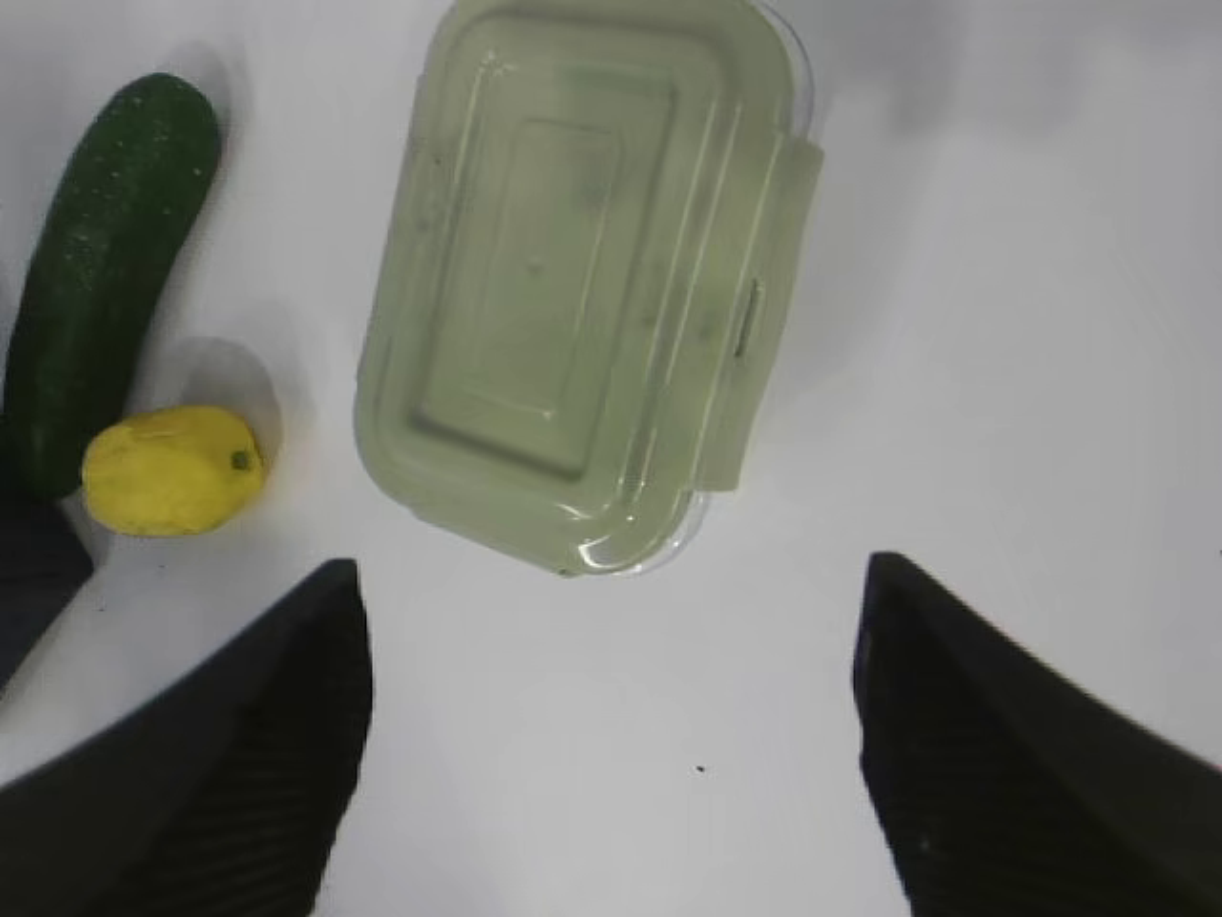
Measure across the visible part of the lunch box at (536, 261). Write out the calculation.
True size ≈ 10.5 cm
Endpoints: (388, 230), (786, 314)
Size in pixels = √((786 - 388)² + (314 - 230)²) = 407 px
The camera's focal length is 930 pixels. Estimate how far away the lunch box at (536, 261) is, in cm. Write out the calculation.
Depth = focal length · true size / size in pixels = 930 · 10.5 / 407 = 24.0 cm
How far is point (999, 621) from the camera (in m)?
0.239
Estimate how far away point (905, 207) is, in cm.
24.6
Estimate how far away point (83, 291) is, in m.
0.333
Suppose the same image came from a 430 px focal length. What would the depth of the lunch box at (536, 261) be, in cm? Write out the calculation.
Depth = focal length · true size / size in pixels = 430 · 10.5 / 407 = 11.1 cm
